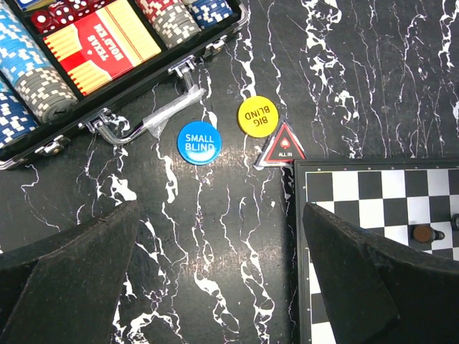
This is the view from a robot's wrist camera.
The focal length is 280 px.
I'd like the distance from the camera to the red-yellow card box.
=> 27.9 centimeters.
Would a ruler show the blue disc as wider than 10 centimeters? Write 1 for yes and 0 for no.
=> 0
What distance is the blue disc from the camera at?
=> 32.1 centimeters.
